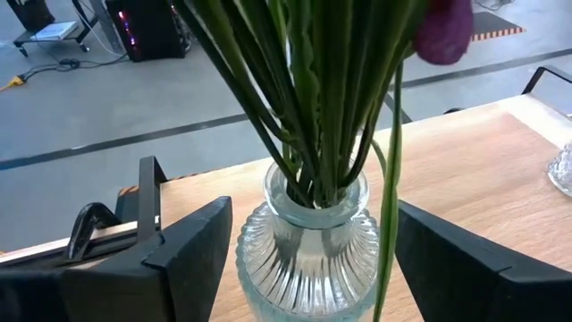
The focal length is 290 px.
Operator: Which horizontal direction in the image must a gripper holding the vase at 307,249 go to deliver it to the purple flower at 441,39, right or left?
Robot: Right
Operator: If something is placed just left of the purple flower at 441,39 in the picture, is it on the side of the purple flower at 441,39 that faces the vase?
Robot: Yes
